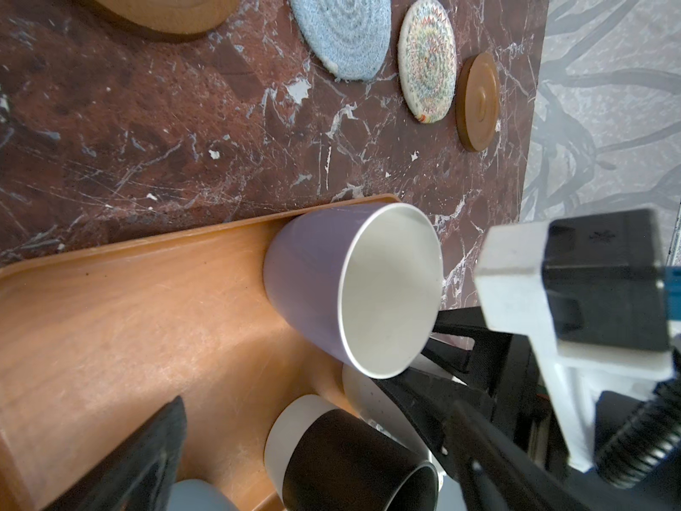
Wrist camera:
[request] How far off is the point at (x=567, y=288) from whoever took this picture? Tell me briefly.
[reply] Approximately 3.4in.
[request] Let me know the depth of the point at (x=138, y=213). Tell me briefly.
[reply] About 5.5in.
[request] At what distance from the camera does the point at (x=7, y=292) appear? Answer in a sentence.
[reply] I'd say 4.2in.
